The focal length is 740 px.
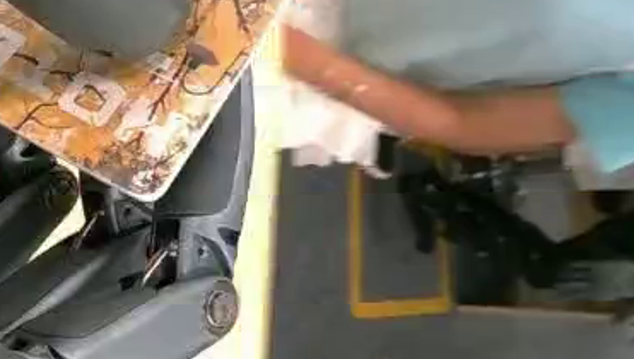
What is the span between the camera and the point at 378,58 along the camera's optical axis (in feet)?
3.13

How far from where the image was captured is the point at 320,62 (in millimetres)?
927

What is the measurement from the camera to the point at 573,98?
88.6cm

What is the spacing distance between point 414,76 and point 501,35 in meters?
0.12

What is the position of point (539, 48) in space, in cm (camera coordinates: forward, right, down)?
(85.4, 23.4, -14.3)

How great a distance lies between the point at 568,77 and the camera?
2.863 ft

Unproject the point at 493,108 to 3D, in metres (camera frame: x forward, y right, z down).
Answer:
(0.923, 0.201, -0.085)

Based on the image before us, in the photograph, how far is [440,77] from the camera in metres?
0.93

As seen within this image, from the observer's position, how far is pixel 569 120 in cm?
89.8

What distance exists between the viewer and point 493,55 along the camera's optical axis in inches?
34.64

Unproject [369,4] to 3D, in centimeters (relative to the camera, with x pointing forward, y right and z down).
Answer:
(94.7, 6.2, -22.0)

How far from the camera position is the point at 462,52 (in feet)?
2.93

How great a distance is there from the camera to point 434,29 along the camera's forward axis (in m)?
0.91
